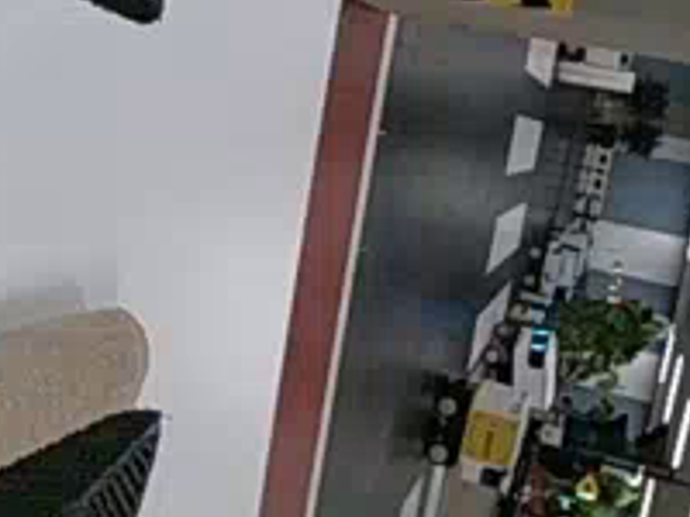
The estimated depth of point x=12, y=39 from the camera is 30 centimeters.
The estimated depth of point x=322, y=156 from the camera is 275 centimeters.
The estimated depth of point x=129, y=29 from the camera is 35 centimeters.
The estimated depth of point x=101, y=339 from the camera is 37 centimeters.
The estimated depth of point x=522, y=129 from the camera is 682 centimeters.
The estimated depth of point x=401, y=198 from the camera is 377 centimeters.
